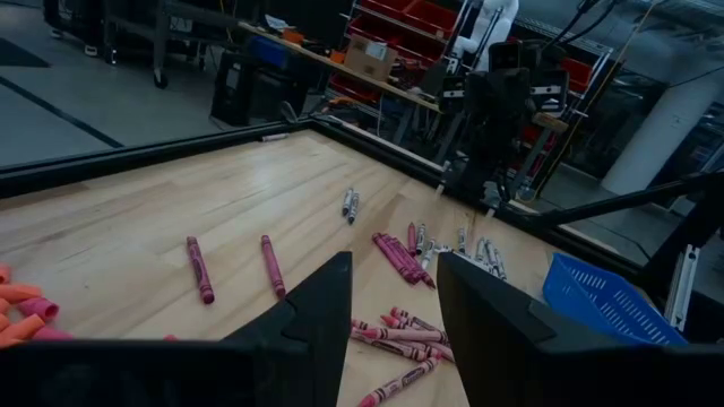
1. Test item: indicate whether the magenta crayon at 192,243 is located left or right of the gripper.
left
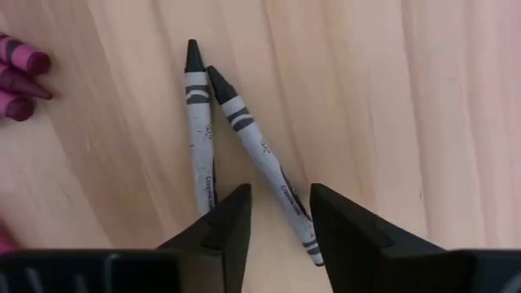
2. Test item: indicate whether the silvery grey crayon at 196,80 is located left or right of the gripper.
left
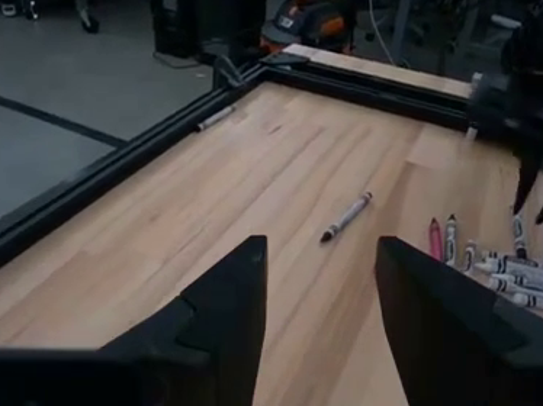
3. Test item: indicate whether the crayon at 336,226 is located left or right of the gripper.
right
